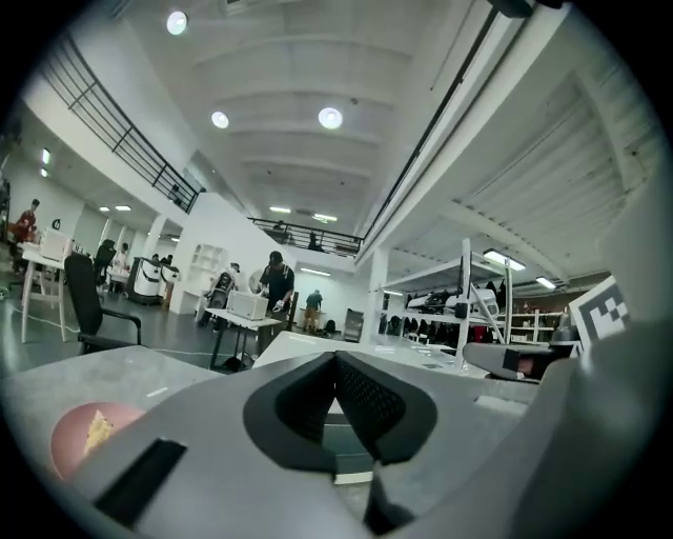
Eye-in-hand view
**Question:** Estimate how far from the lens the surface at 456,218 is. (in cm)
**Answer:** approximately 164 centimeters

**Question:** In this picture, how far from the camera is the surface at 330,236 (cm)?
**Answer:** approximately 565 centimeters

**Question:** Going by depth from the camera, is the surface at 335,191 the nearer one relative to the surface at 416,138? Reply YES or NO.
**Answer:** NO

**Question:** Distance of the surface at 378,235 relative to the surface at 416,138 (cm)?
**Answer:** approximately 259 centimeters

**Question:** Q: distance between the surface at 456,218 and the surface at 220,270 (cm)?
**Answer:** approximately 471 centimeters

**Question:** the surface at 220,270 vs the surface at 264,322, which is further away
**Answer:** the surface at 220,270

